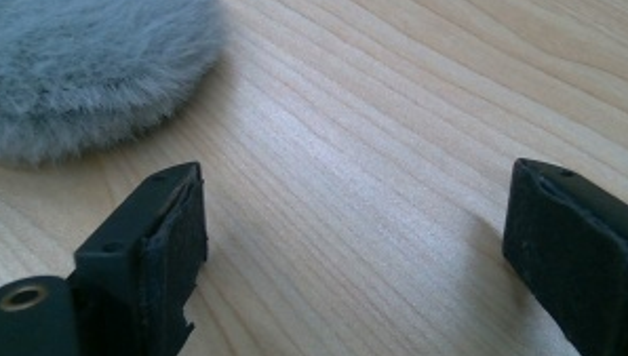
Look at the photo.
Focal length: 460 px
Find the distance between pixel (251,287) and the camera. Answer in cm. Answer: About 10.3cm from the camera.
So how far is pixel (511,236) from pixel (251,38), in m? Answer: approx 0.091m
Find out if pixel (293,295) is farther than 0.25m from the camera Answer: no
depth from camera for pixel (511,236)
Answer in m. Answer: I'd estimate 0.101m.
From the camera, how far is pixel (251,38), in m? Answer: 0.137m or so.
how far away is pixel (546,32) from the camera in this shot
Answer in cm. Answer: Estimated at 13.8cm.
